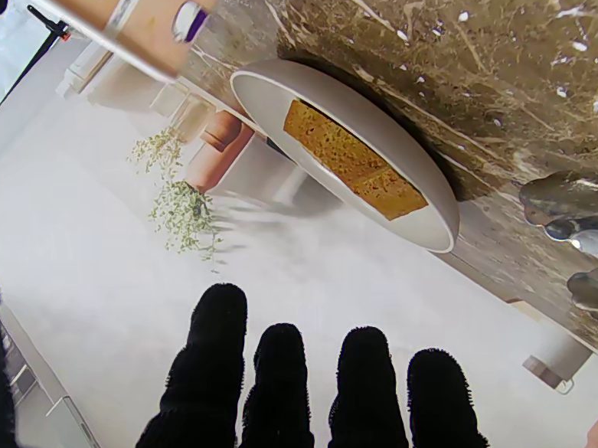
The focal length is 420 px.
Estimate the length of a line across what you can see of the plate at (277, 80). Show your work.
Real size ≈ 20.1 cm
Opposite edges: (247, 66), (458, 230)
Size in the image = √((458 − 247)² + (230 − 66)²) = 267 px
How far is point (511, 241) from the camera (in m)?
0.357
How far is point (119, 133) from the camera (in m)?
0.906
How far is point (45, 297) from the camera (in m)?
0.888
